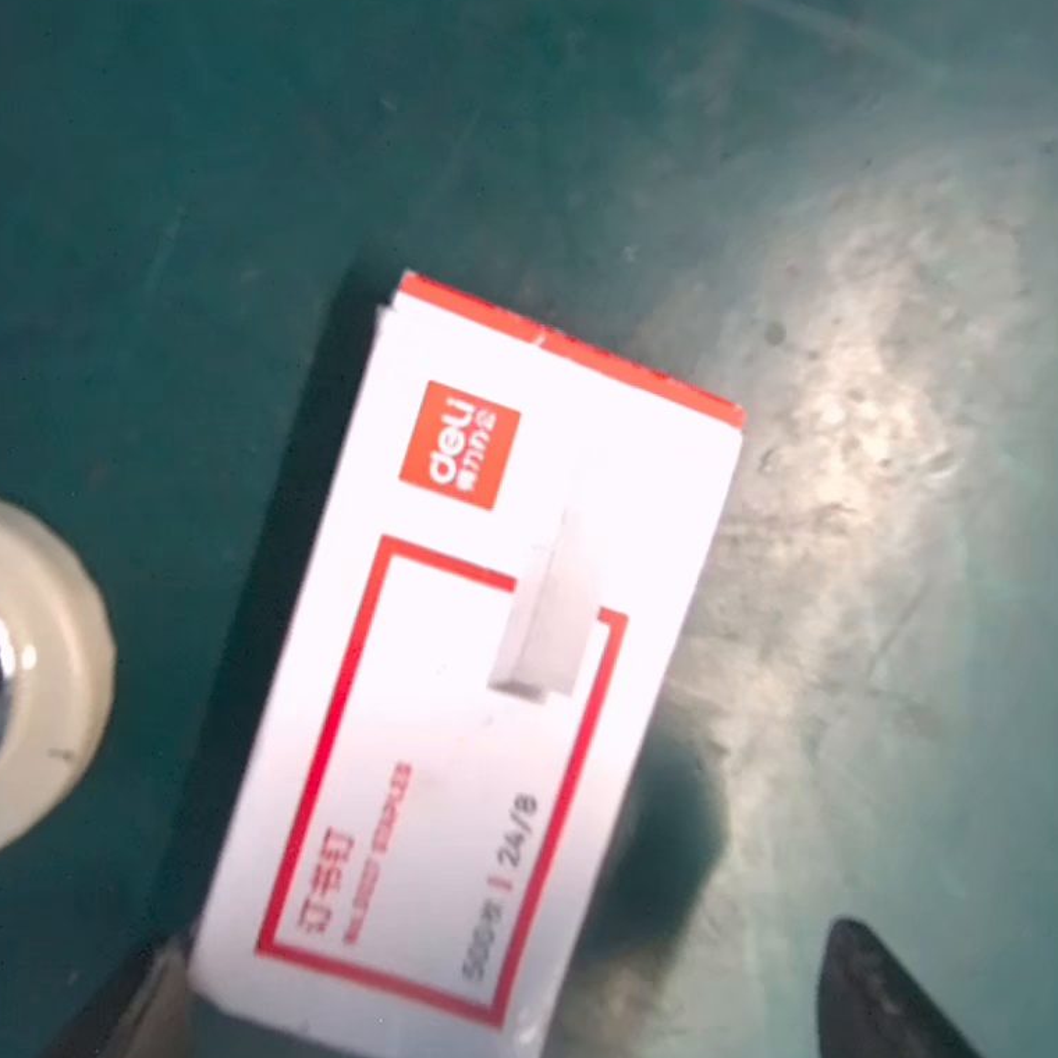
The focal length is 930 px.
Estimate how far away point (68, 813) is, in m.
0.103
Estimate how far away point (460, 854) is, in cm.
9.4
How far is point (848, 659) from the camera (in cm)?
11.1
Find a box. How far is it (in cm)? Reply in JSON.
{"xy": [533, 476], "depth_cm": 9.3}
